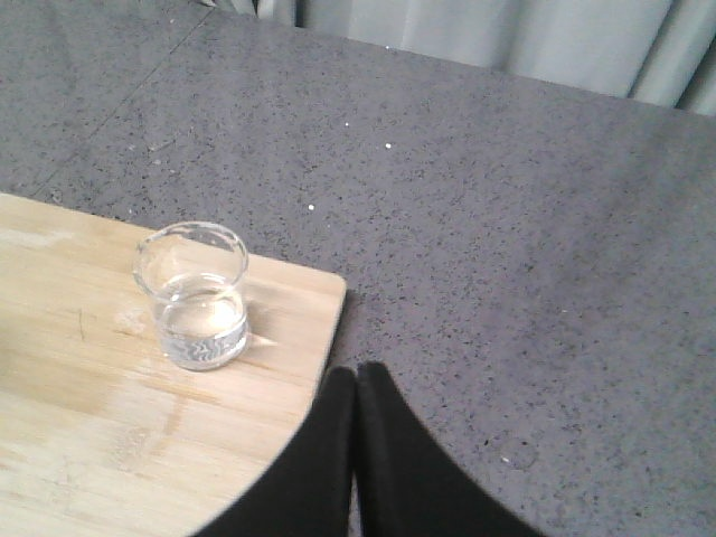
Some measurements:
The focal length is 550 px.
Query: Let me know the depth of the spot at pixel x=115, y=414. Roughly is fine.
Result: about 252 mm
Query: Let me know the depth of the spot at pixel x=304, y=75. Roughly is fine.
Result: about 503 mm
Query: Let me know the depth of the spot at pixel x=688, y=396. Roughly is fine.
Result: about 318 mm
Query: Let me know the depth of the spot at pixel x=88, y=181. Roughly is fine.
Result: about 376 mm
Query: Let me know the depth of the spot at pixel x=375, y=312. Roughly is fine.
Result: about 331 mm
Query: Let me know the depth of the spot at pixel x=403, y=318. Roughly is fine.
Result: about 330 mm
